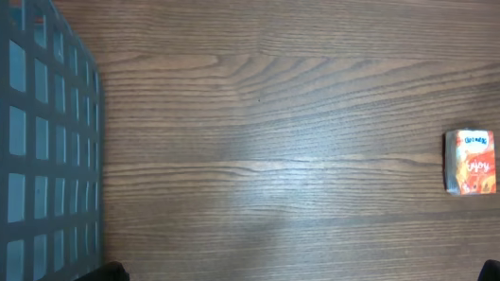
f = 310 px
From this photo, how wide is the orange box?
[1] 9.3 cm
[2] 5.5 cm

[2]

